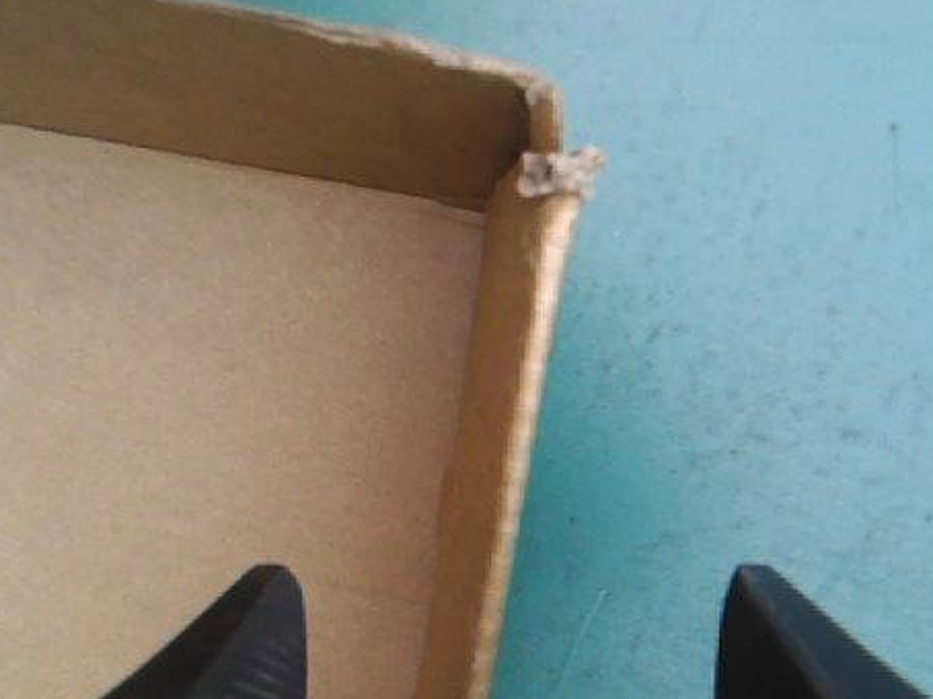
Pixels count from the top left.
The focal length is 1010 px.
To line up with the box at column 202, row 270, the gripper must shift left.
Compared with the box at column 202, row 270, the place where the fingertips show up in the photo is lower.
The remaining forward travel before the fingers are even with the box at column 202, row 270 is 4.9 in.
